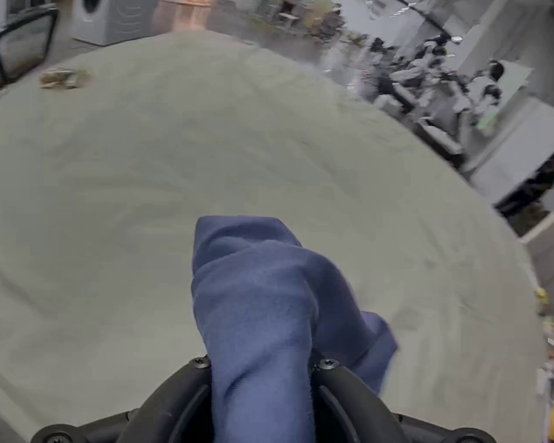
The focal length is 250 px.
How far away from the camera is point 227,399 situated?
67mm

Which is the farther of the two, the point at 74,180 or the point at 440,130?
the point at 440,130

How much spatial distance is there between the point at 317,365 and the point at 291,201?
257mm

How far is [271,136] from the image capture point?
410 mm

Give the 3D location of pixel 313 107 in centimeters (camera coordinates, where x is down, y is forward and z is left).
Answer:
(-28.9, 58.3, -9.3)

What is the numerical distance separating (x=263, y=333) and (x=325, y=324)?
0.06m

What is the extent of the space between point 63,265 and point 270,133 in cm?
36.4

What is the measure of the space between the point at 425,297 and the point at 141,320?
0.37m

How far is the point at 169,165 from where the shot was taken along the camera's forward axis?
0.29 metres

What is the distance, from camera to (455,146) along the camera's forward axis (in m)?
2.37

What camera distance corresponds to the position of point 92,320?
0.15 metres

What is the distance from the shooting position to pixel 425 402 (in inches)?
8.13

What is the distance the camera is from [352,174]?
0.44 meters

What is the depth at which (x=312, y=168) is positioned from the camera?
1.295 feet

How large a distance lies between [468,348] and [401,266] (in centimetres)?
19.7

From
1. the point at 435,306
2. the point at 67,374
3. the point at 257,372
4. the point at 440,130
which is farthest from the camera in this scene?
the point at 440,130

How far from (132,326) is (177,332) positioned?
0.125 ft

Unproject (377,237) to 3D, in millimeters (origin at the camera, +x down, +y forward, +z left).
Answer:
(22, 352, -151)

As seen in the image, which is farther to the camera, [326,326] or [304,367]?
[326,326]

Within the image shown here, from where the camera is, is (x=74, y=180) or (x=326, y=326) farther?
(x=74, y=180)

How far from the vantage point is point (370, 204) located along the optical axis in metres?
0.40

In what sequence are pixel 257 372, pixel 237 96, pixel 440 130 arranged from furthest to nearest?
1. pixel 440 130
2. pixel 237 96
3. pixel 257 372

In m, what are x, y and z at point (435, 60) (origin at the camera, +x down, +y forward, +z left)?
(-2.396, 2.640, -2.308)
